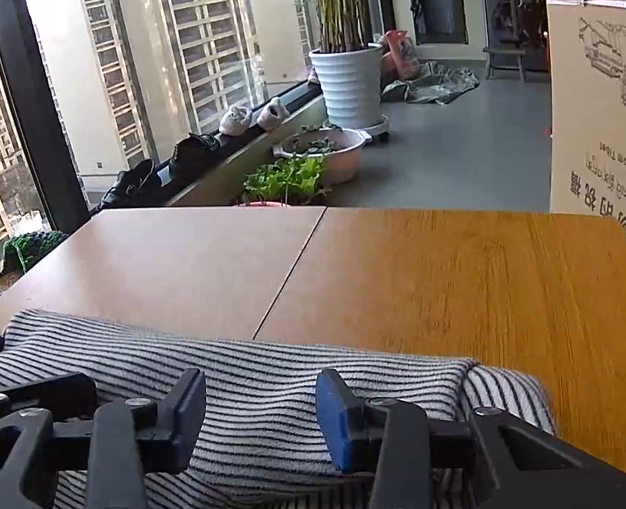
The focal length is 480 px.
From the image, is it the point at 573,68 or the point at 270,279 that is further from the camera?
the point at 573,68

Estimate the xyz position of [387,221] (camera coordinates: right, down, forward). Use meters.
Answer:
(0.062, -0.027, 0.400)

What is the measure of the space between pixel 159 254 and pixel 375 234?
0.601 feet

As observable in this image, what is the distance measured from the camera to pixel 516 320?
0.274 m

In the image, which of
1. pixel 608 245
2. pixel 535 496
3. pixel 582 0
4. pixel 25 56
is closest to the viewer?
pixel 535 496

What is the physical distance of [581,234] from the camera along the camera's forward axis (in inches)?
13.55

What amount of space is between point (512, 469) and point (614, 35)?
31.17 inches

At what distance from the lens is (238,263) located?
370 mm

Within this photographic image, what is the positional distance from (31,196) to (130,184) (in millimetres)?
281

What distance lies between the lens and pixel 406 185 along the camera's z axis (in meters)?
1.685

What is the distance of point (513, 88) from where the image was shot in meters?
2.812

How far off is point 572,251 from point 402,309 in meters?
0.147

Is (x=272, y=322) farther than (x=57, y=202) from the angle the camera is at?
No

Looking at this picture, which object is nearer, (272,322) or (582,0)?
(272,322)

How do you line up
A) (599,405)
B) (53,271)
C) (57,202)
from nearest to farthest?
(599,405) < (53,271) < (57,202)

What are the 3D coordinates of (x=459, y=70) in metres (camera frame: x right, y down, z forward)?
(1.104, -1.344, 3.261)

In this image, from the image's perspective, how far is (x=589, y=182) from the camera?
79.3 centimetres

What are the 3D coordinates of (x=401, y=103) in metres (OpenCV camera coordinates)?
(0.528, -0.877, 2.685)

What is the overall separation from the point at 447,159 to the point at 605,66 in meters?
1.214

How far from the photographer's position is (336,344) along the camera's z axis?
27.9cm

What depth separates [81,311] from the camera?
1.114ft

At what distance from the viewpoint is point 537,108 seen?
2407 millimetres
